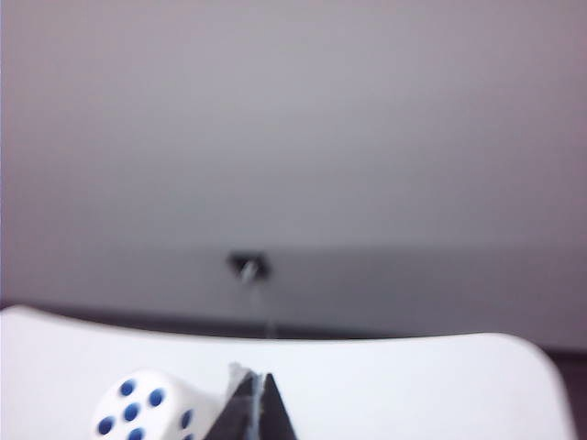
[INFO] gripper move toward the dice seen at (149, 405) (cm): 12.5 to the left, then 25.0 down, then 16.3 forward
